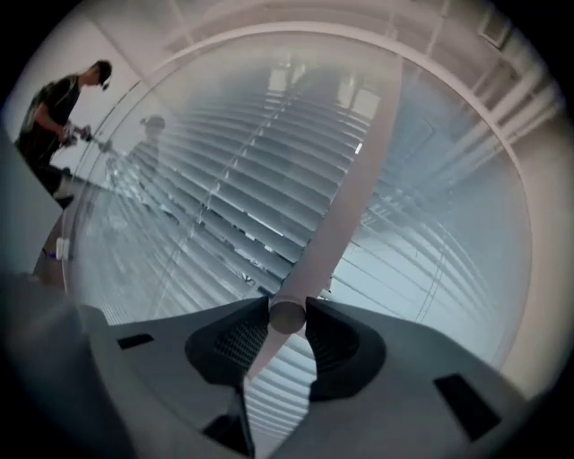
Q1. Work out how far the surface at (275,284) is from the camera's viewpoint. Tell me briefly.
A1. About 6.1 inches from the camera.

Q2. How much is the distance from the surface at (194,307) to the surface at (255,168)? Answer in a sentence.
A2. That's roughly 8.8 inches.

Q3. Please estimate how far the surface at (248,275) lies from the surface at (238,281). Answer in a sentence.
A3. I'd say 0.6 inches.

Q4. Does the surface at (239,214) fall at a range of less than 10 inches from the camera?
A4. Yes.

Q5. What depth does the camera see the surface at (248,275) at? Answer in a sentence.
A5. The camera is 6.3 inches from the surface at (248,275).

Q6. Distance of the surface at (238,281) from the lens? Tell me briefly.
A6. Looks like 6.3 inches.

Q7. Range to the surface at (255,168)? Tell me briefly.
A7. Roughly 7.5 inches.

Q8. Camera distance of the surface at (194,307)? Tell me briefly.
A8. Maybe 6.1 inches.

